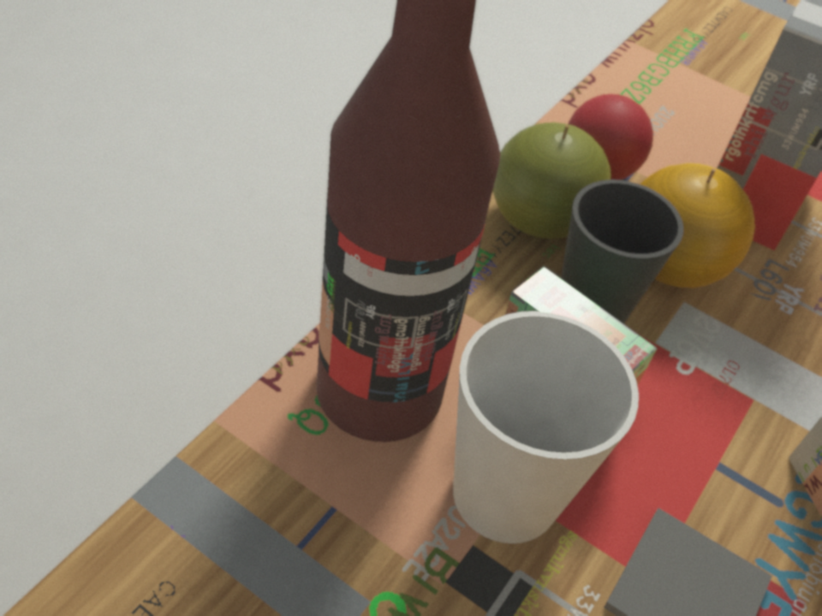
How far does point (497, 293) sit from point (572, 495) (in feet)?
0.610

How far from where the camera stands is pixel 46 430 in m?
1.198

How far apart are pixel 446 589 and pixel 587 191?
248 millimetres

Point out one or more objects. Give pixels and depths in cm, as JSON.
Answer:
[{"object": "cup", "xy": [622, 229], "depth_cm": 58.4}, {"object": "ball", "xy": [617, 131], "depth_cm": 64.3}]

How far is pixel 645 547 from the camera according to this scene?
0.488 meters

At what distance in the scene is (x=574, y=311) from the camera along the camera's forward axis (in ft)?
1.656

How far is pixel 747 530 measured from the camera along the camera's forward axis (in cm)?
50.9

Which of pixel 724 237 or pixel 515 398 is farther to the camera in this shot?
pixel 724 237

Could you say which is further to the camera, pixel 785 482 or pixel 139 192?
pixel 139 192

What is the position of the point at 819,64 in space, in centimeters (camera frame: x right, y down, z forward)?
(25.1, -15.0, 56.2)

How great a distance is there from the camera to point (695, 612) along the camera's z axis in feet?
1.532

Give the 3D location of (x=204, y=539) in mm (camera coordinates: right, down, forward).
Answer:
(-106, 119, 470)

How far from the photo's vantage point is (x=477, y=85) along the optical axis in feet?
1.228

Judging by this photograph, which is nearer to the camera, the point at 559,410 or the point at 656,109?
the point at 559,410

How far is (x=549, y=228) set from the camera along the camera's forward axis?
609 millimetres

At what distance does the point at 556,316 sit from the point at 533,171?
16.7 cm

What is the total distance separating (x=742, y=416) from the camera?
561mm

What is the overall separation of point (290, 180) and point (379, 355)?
1.146 m
